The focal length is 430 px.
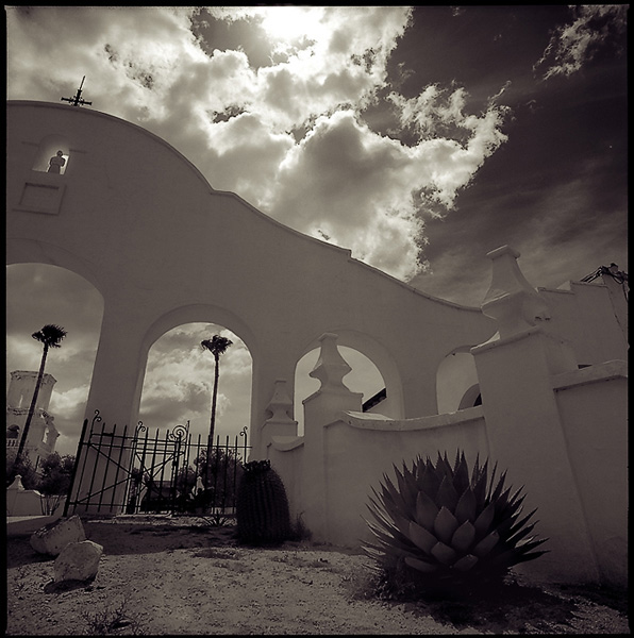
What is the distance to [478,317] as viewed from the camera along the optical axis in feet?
43.6

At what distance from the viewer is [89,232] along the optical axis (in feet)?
34.2

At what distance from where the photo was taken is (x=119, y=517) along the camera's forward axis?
8.10 meters

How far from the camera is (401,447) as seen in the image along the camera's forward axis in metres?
4.90

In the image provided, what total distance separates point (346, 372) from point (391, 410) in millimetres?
6178

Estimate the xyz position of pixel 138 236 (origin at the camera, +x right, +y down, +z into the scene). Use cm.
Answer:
(-452, -209, 1079)

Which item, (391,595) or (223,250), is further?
(223,250)

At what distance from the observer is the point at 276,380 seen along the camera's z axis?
10.4 metres

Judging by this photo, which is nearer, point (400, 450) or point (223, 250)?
point (400, 450)

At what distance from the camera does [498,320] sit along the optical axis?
4.12 metres

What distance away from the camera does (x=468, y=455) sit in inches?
163

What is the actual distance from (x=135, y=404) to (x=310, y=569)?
6.73 metres

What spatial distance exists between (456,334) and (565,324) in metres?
2.92

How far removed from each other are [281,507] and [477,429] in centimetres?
343

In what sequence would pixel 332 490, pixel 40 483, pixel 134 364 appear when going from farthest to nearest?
1. pixel 40 483
2. pixel 134 364
3. pixel 332 490

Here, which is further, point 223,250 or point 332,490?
point 223,250

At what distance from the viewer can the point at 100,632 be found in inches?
96.1

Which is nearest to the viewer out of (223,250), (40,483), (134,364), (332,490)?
(332,490)

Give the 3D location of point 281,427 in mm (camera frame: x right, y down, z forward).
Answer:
(-766, 2342, 9133)

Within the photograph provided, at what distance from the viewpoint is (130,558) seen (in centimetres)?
455

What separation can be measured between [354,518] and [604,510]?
2.91m

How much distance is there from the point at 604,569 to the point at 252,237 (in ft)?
33.9

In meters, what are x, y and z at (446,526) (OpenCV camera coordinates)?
(0.87, 1.40, 2.87)
